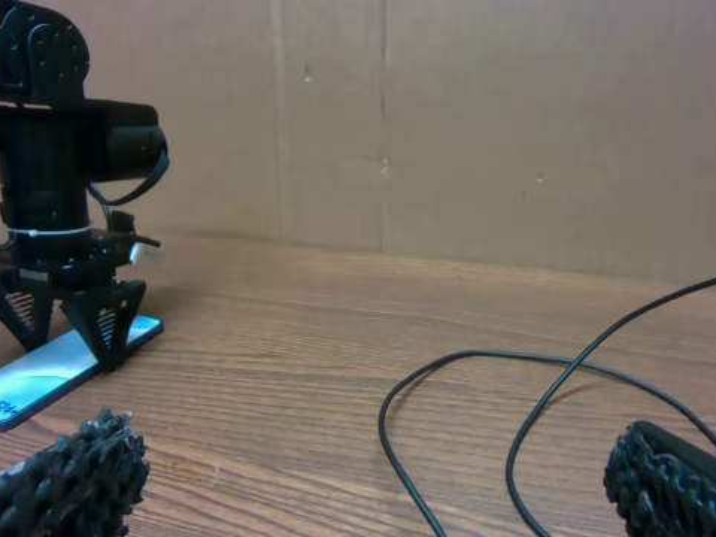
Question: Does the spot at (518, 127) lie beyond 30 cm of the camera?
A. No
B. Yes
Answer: B

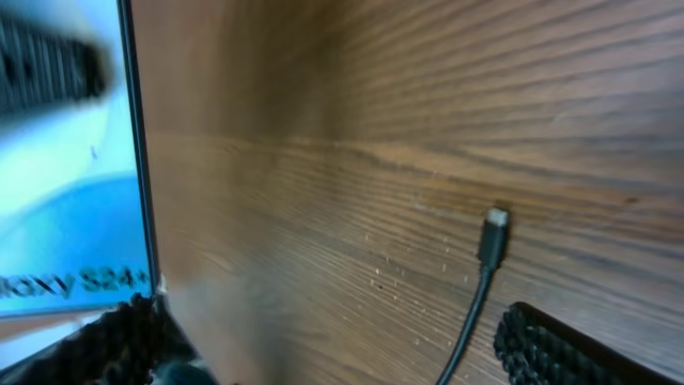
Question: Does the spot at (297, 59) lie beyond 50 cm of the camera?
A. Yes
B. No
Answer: B

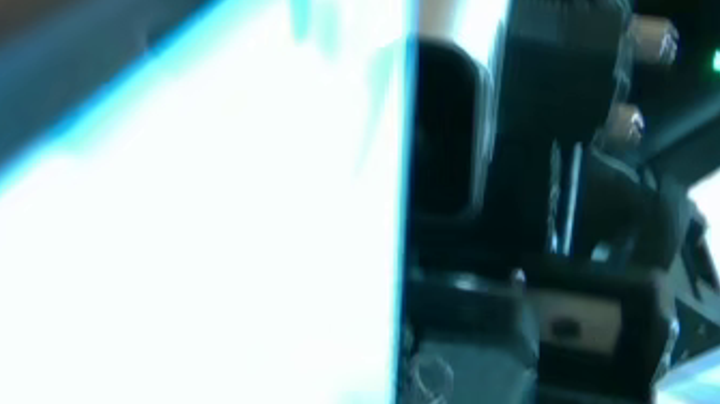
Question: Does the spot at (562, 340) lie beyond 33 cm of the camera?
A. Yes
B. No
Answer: B

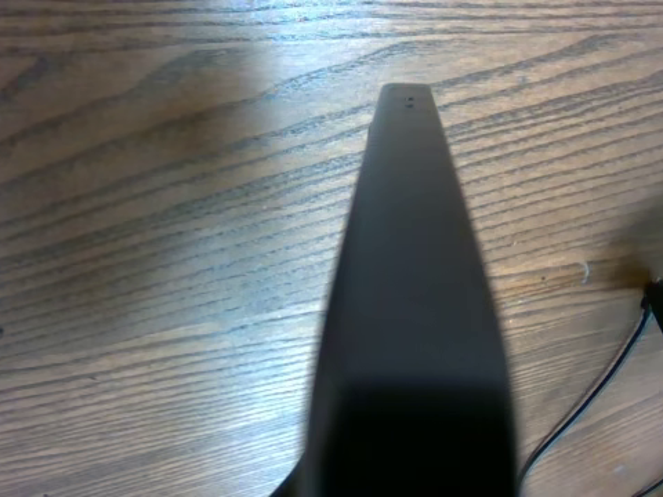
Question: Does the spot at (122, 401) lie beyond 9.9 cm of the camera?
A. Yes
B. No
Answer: A

